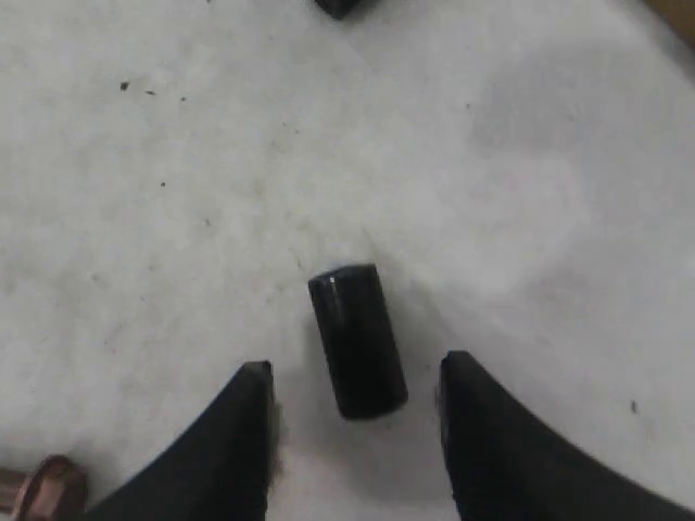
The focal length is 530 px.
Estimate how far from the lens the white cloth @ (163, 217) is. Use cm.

about 14.6 cm

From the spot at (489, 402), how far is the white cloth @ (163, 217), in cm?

about 9.8 cm

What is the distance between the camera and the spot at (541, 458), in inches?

about 3.1 in

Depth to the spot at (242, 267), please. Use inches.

about 5.7 in

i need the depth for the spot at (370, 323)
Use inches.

about 5.3 in

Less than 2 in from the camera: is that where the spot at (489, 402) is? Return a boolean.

false

